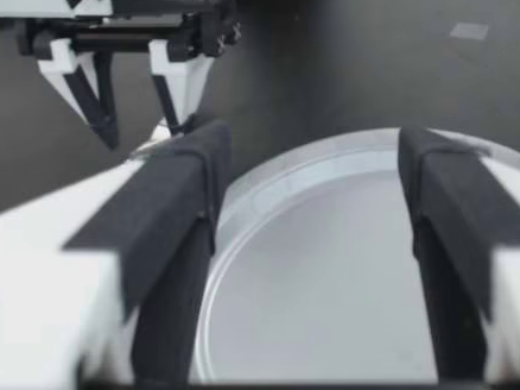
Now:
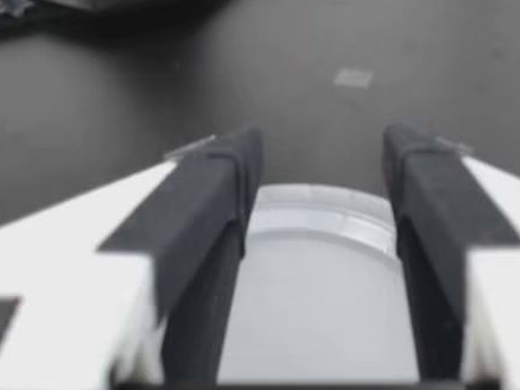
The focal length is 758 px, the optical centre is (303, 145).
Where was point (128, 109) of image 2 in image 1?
[250, 58]
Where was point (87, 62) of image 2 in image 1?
hidden
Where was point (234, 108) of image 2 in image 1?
[350, 59]
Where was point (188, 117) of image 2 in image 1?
[305, 66]
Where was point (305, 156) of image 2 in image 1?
[418, 104]
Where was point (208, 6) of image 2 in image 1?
out of view
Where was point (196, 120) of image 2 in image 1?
[313, 69]
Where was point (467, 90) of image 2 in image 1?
out of view
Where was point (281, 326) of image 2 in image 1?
[387, 260]
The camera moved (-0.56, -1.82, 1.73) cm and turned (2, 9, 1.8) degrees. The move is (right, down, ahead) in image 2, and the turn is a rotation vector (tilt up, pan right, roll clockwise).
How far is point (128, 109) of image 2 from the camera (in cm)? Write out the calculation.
Match in image 1: (250, 58)
Lens distortion: small
Without the rotation = (250, 58) rotated by (-2, -9, -1.8) degrees = (126, 87)
Parallax in y = 87 - 109 = -22 px
Pixels from centre = 87 - 145 = -58 px
Depth = (focal length * move down - pixels from centre * move ahead) / parallax = (758 * (-1.82) - (-58) * 1.73) / (-22) = (-1379.56 - (-100.34)) / (-22) = -1279.22 / (-22) = 58.1 cm
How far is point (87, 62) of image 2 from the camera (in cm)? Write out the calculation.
Match in image 1: hidden, so can't triangulate
Estimated depth: about 64.8 cm
